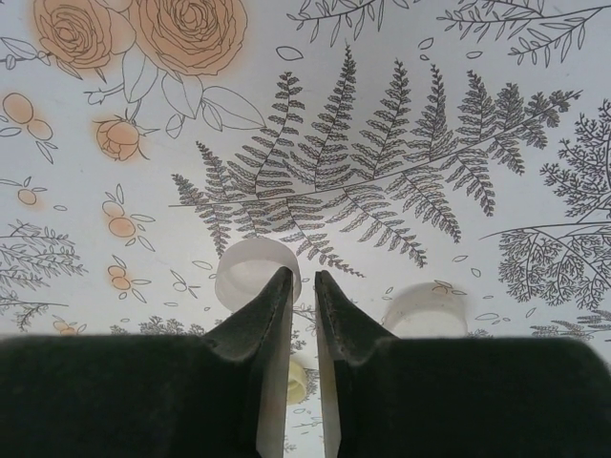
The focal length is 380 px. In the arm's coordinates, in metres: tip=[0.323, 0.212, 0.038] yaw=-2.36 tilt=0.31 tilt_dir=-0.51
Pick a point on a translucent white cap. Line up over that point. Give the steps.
Translucent white cap: pixel (427, 310)
Where the gripper would land: (309, 236)
Offset right in the picture: about 0.057 m
Offset up in the picture: about -0.033 m
Picture right, in the arm's axes = (cos(yaw), sin(yaw)) = (cos(-2.36), sin(-2.36)) = (-0.710, -0.704)
Picture up, in the arm's axes = (-sin(yaw), cos(yaw)) = (0.704, -0.710)
Move = offset right * picture right + offset up * picture up = 0.057 * (-0.710, -0.704) + (-0.033) * (0.704, -0.710) = (-0.064, -0.017) m
Target = tip + move = (0.323, 0.212) + (-0.064, -0.017) = (0.259, 0.195) m
Distance to move = sqrt((-0.064)^2 + (-0.017)^2) = 0.066 m
Lined up before the move (within 0.02 m)? 0.066 >= 0.02, so no
